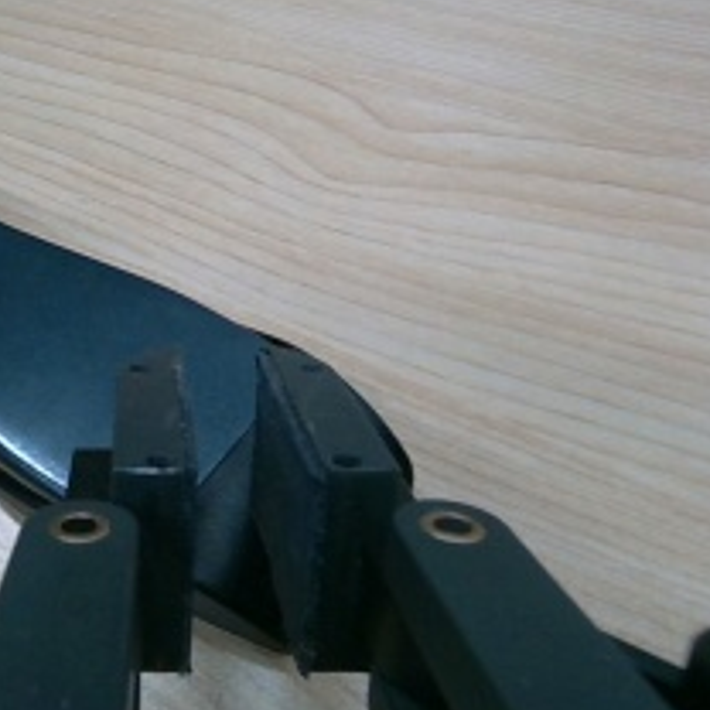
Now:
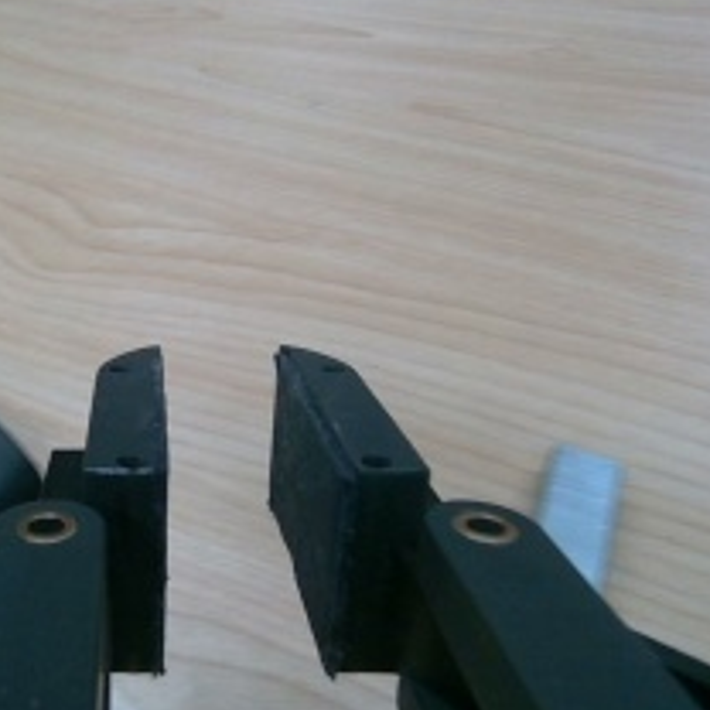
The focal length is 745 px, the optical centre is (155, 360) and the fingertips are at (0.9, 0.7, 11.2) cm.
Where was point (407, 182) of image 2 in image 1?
out of view
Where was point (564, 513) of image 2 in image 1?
out of view
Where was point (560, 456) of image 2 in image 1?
out of view
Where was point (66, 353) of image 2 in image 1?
[387, 287]
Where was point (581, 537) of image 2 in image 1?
out of view
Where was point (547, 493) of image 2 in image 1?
out of view
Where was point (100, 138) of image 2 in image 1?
[375, 23]
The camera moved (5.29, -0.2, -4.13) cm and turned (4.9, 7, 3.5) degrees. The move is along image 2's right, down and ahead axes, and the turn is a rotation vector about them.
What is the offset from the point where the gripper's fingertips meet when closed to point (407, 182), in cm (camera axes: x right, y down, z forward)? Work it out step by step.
In image 1: out of view, so can't triangulate
Depth by eye ~ 23.9 cm
Right of the camera = (x - centre x) * depth / focal length = (407 - 155) * 23.9 / 745 = 8.1 cm
Down from the camera = (y - centre y) * depth / focal length = (182 - 360) * 23.9 / 745 = -5.7 cm
From the fingertips = (right, down, depth) - fingertips = (8.1, -5.7, 23.9) - (0.9, 0.7, 11.2) = (7.2, -6.4, 12.7) cm
Between the fingers? no
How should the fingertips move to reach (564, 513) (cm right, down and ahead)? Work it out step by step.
In image 1: out of view, so can't triangulate
Depth by eye ~ 14.3 cm
Right of the camera = (x - centre x) * depth / focal length = (564 - 155) * 14.3 / 745 = 7.9 cm
Down from the camera = (y - centre y) * depth / focal length = (513 - 360) * 14.3 / 745 = 2.9 cm
From the fingertips = (right, down, depth) - fingertips = (7.9, 2.9, 14.3) - (0.9, 0.7, 11.2) = (7.0, 2.2, 3.1) cm
Between the fingers? no
